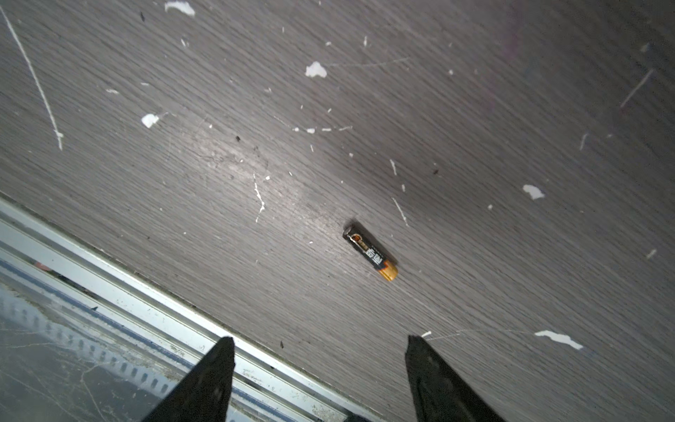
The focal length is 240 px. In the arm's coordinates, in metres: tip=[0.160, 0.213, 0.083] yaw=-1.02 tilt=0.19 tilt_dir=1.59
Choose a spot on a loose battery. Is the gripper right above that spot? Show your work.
Loose battery: at (370, 251)
Where the gripper would land: (337, 250)
Offset right in the picture ~ 0.022 m
Offset up in the picture ~ 0.005 m
Picture right, in the arm's axes = (cos(yaw), sin(yaw)) = (cos(-1.02), sin(-1.02)) = (0.523, -0.852)
Picture up, in the arm's axes = (-sin(yaw), cos(yaw)) = (0.852, 0.523)
Move = offset right * picture right + offset up * picture up = 0.022 * (0.523, -0.852) + 0.005 * (0.852, 0.523) = (0.016, -0.016) m
New position = tip + move = (0.160, 0.213) + (0.016, -0.016) = (0.176, 0.197) m
Distance to move = sqrt(0.016**2 + (-0.016)**2) = 0.023 m
Lined up (within 0.02 m)? 0.023 >= 0.02, so no
